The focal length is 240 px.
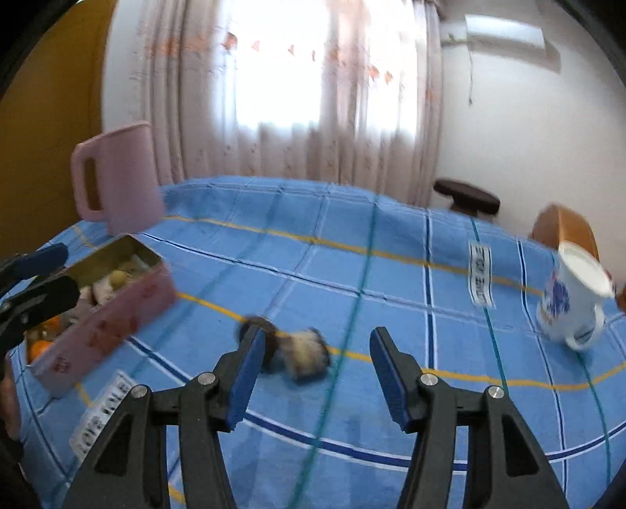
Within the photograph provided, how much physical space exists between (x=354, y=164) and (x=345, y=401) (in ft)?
5.036

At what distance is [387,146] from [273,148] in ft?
3.144

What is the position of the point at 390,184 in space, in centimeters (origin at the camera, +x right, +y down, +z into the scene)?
(62.2, -70.7, 184.4)

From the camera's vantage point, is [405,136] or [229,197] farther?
[405,136]

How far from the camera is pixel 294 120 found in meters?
1.093

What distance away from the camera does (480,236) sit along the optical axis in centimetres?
27.5

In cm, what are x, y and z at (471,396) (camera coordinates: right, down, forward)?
(5.6, 4.6, 6.5)

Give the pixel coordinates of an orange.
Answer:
(41, 347)

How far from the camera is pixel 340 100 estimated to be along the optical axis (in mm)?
1118

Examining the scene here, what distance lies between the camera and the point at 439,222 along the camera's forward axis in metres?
0.292

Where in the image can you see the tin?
(102, 317)

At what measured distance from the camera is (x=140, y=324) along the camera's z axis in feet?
0.617

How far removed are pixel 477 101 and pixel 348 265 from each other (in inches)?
95.89

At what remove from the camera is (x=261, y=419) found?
13.6 cm

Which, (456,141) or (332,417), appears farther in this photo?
(456,141)

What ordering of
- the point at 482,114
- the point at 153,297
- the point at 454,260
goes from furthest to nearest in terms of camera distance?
the point at 482,114 → the point at 454,260 → the point at 153,297

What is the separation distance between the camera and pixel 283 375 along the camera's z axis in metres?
0.168

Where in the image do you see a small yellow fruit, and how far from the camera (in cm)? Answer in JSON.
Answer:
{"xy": [118, 279], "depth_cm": 22.2}

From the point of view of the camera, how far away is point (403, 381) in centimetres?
7.4

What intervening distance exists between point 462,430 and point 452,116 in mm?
2557
